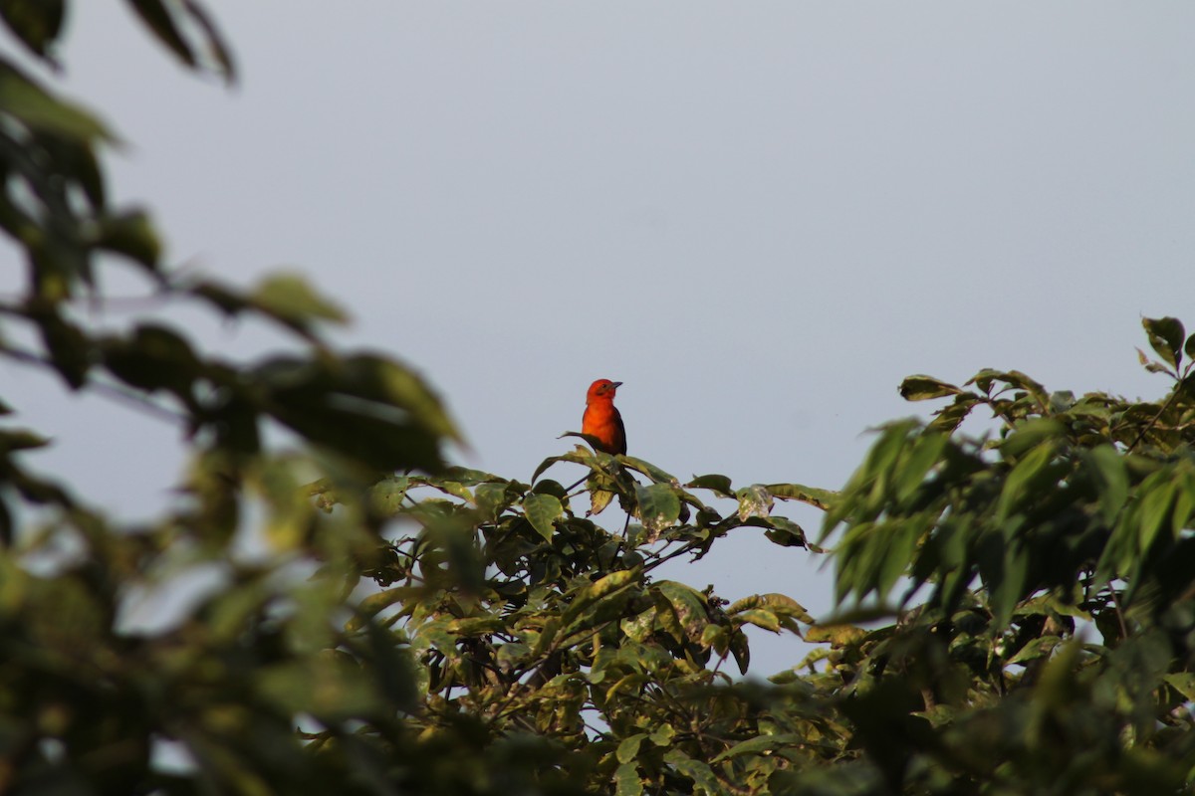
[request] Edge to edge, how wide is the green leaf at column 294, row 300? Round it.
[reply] about 4cm
